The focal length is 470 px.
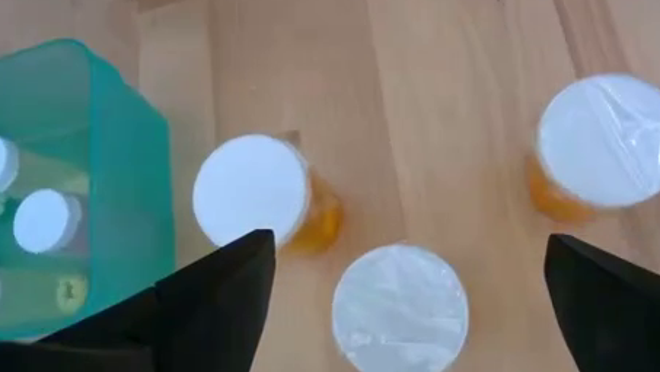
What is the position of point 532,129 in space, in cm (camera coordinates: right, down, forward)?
(10.2, -2.9, 22.9)

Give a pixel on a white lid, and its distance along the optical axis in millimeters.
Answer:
[252,193], 184 millimeters

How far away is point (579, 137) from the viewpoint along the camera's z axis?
153 millimetres

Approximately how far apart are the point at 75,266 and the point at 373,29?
0.21m

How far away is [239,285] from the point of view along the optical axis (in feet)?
0.29

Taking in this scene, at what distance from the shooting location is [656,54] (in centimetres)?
21.9

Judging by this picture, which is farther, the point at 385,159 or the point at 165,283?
the point at 385,159

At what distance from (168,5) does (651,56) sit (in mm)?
289

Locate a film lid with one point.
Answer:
(399, 314)

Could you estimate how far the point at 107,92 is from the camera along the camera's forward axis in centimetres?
22.8

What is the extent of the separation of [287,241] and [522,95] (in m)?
0.14

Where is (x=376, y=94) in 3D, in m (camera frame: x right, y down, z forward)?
(0.026, -0.051, 0.258)

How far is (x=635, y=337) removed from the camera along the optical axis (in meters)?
0.07

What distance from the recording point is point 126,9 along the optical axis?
0.33m

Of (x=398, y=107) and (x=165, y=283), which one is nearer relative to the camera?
(x=165, y=283)

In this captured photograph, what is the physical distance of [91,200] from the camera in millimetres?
211

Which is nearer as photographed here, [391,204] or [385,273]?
[385,273]

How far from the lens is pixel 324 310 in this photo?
237mm

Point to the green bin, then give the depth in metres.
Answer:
(37,127), 0.285 metres

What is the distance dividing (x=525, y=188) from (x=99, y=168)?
0.638ft
